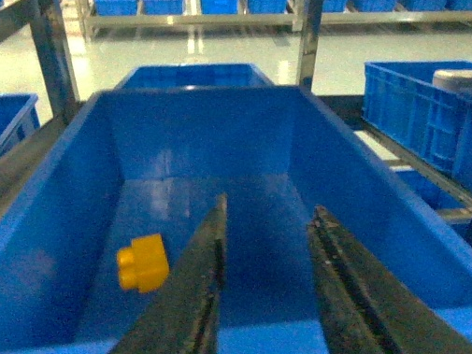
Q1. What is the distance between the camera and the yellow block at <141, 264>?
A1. Roughly 17.4 inches.

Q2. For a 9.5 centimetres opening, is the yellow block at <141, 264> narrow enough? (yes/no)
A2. Yes

